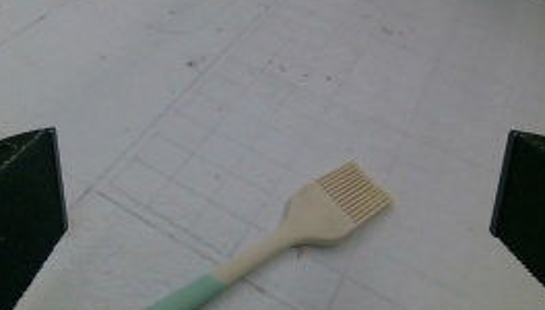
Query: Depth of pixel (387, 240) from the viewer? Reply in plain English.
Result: That's 0.222 m.
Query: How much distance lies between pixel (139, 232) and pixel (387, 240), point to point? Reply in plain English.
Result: About 0.117 m.
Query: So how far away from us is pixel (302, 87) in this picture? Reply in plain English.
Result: I'd say 0.280 m.
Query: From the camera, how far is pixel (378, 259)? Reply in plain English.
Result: Close to 0.215 m.
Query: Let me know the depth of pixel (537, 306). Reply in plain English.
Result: Looks like 0.211 m.
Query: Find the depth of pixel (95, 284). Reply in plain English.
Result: Maybe 0.190 m.
